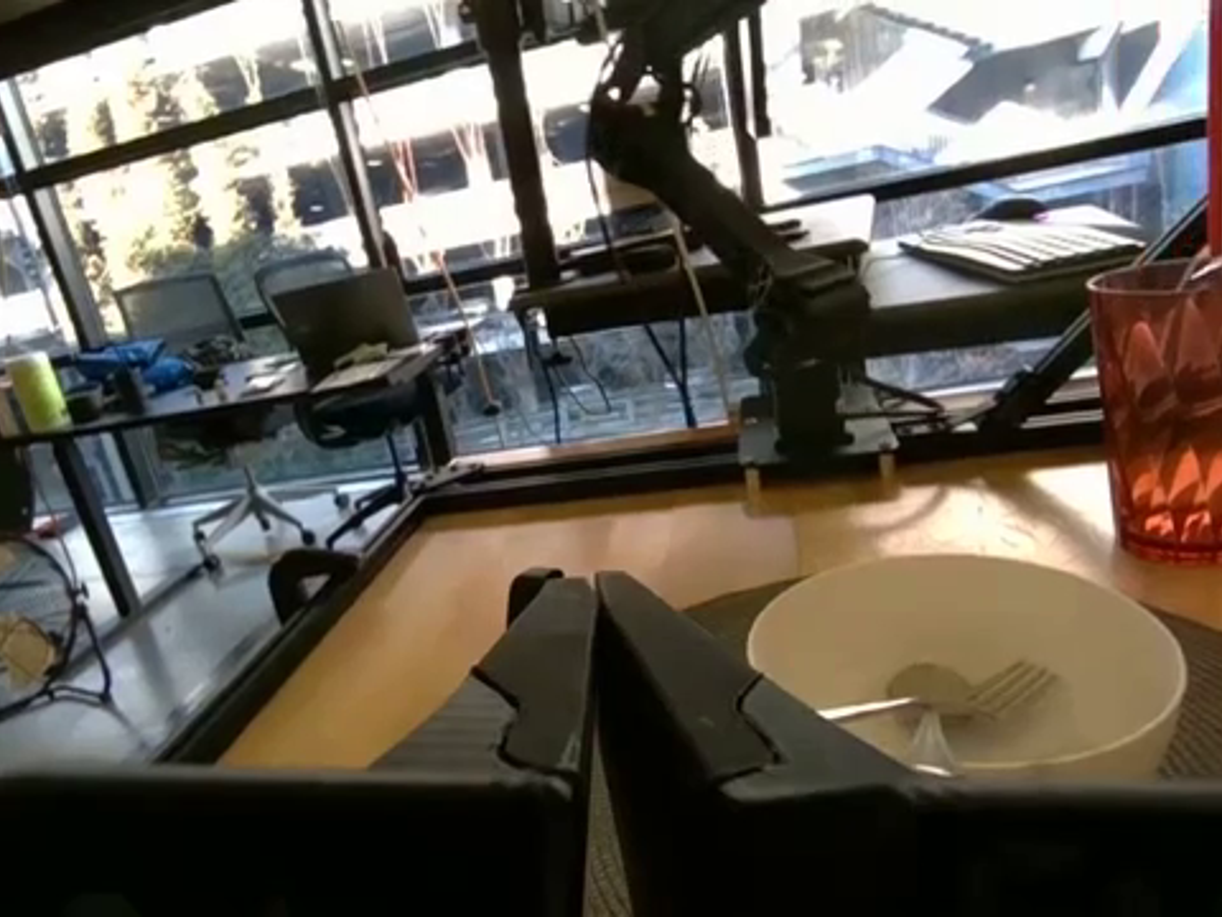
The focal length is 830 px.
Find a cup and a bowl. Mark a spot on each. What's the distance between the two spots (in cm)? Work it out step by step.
Cup: at (1190, 319), depth ≈ 43.3 cm
Bowl: at (963, 612), depth ≈ 38.4 cm
Difference in the image plane ≈ 20.8 cm
Depth difference = 43.3 - 38.4 = 4.9 cm
Total distance = sqrt(difference in the image plane^2 + depth difference^2) = sqrt(20.8^2 + 4.9^2) = 21.4 cm
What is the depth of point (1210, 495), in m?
0.457
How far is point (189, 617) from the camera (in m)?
3.193
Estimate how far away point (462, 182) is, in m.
3.222
